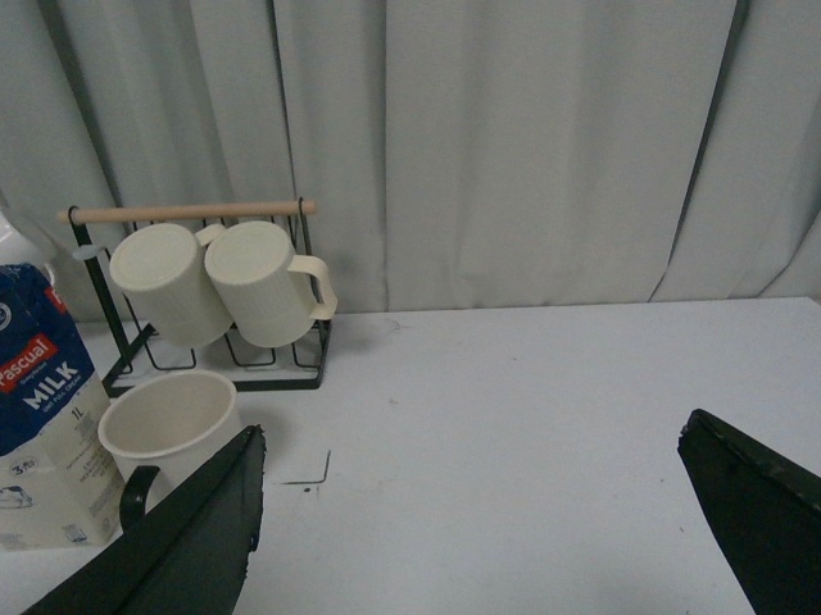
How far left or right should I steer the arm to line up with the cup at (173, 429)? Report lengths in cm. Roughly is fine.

21 left

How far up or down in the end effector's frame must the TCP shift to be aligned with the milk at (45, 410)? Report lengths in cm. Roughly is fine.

14 down

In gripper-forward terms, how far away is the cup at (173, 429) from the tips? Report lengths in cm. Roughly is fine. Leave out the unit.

24

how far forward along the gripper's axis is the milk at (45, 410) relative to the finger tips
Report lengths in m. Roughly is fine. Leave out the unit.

0.17

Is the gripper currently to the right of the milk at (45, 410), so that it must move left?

yes

